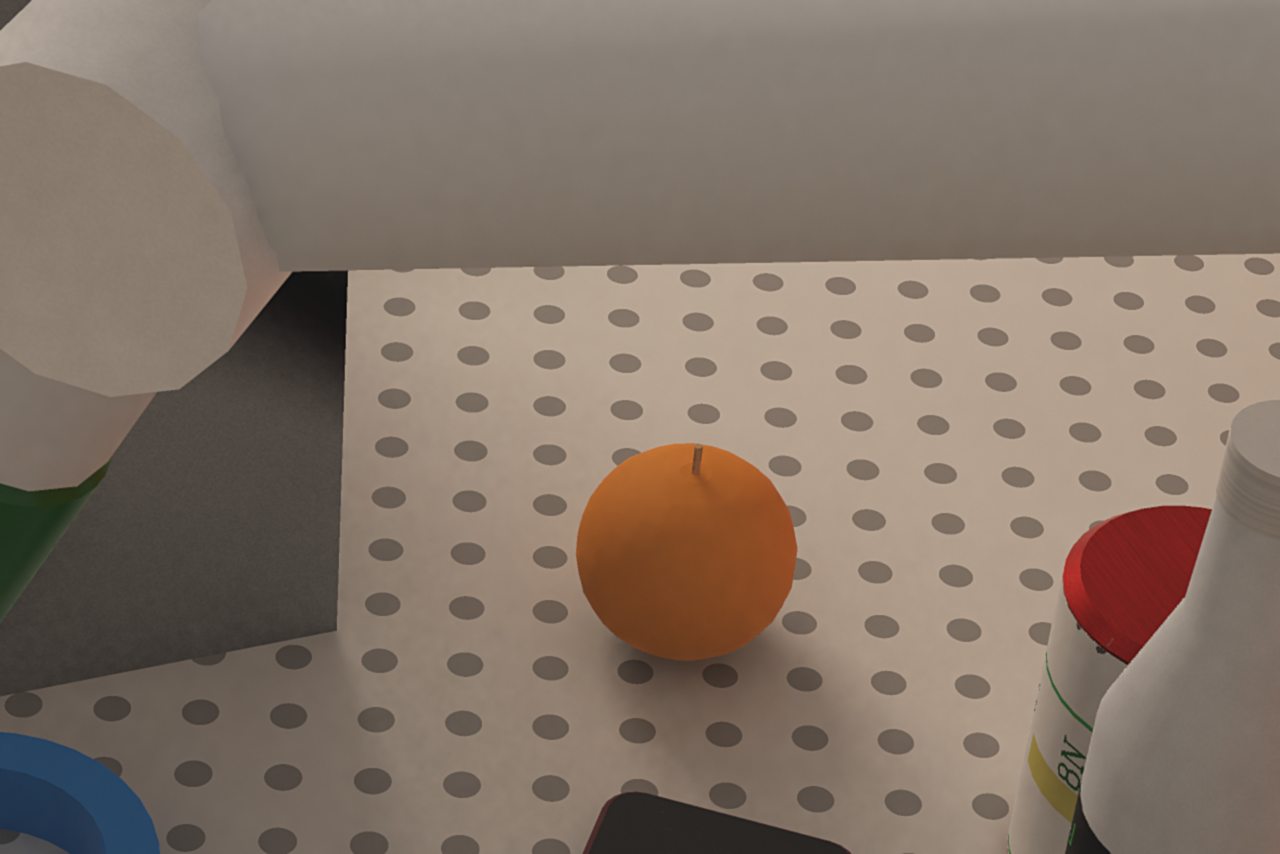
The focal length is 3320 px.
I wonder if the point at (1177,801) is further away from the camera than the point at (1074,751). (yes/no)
No

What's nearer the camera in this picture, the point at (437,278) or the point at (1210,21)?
The closer one is the point at (1210,21).

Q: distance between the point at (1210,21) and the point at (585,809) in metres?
Somewhere around 0.531m.

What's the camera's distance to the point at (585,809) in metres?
0.963m.

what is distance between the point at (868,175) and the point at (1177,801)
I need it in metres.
About 0.323m, straight-line.

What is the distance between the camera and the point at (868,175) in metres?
Looks like 0.499m.

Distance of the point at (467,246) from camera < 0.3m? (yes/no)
No

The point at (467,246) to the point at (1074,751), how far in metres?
approx 0.402m

